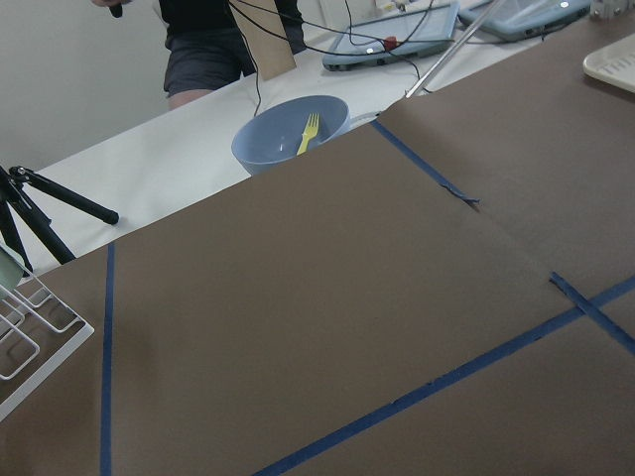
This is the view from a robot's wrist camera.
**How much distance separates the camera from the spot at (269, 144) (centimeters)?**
78.7

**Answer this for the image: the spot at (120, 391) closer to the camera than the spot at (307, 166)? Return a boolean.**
True

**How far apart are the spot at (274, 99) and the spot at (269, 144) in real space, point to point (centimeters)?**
31.6

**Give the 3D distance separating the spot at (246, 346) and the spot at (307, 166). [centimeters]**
27.7

